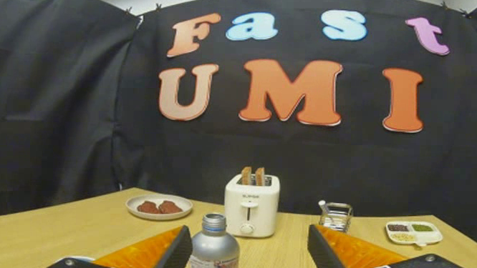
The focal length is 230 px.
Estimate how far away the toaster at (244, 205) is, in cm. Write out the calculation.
Physical size ≈ 12.9 cm
Edge pixels: (224, 205), (277, 205)
Size in pixels = 277 - 224 = 53 px
Depth = focal length × physical size / size in pixels = 230 × 12.9 / 53 = 56.0 cm
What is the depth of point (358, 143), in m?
0.75
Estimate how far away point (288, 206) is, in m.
0.84
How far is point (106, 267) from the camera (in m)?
0.07
